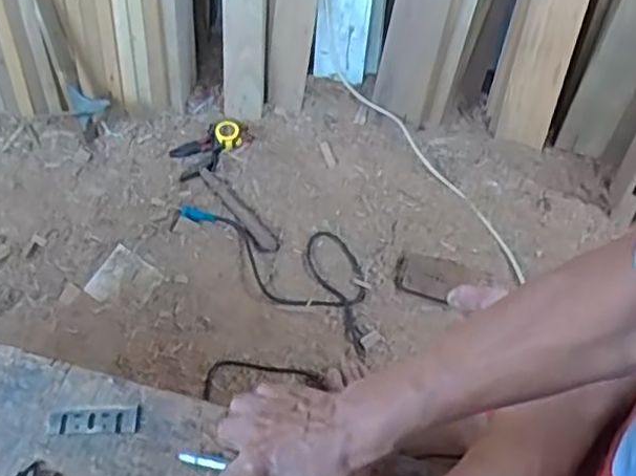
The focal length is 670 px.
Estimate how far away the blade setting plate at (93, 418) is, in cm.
61.2
